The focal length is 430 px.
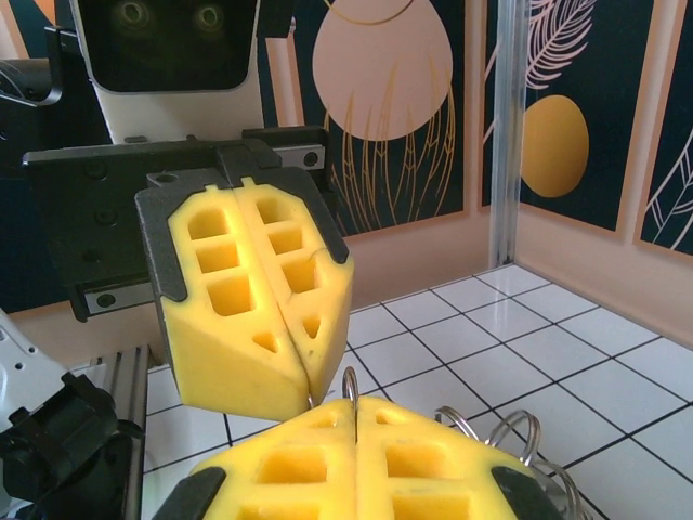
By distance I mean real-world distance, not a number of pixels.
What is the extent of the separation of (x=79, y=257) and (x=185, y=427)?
468mm

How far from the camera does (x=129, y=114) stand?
13.8cm

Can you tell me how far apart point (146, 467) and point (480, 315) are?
521mm

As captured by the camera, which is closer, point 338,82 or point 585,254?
point 338,82

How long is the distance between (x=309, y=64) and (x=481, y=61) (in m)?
0.33

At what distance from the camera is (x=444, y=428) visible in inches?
2.95

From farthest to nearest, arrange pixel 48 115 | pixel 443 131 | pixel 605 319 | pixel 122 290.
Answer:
pixel 443 131, pixel 605 319, pixel 48 115, pixel 122 290

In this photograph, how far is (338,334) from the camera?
0.11 metres

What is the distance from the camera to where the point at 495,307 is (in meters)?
0.72

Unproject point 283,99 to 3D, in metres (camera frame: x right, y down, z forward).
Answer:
(-0.100, -0.262, 0.676)

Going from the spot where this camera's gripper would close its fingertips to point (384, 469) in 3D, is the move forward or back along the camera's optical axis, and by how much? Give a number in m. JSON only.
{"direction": "back", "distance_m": 0.030}

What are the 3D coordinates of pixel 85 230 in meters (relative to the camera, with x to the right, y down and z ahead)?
(-0.081, -0.011, 0.132)

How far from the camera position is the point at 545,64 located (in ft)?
2.41

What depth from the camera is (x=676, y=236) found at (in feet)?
1.97

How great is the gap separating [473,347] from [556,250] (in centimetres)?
31.7

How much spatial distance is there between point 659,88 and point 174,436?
782mm

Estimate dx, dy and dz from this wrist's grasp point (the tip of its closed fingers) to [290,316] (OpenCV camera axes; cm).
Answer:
(-1.5, -2.2, 1.0)

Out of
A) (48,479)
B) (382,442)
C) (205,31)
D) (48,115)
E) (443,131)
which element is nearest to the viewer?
(382,442)

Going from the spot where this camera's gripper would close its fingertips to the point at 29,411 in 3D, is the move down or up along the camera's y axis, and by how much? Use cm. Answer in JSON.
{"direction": "down", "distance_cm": 8.9}

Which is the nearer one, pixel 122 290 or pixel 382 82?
pixel 122 290

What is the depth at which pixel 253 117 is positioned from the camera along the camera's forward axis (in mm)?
157

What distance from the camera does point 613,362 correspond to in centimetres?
56.9

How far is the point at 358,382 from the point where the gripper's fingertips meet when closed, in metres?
0.51

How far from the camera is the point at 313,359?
0.10 m

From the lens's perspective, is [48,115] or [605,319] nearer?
[48,115]

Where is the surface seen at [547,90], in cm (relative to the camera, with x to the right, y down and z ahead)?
(35.2, -30.4, 74.2)

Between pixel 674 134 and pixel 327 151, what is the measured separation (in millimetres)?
616
